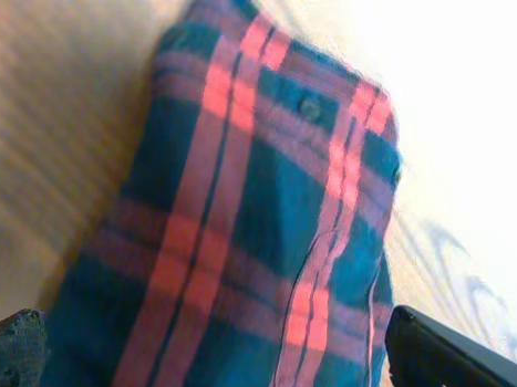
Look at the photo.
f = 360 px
What's the depth of the plaid shirt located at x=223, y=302 in this frame?
6.0 in

Sideways distance, fingertips to the plaid shirt?
0.3 in right

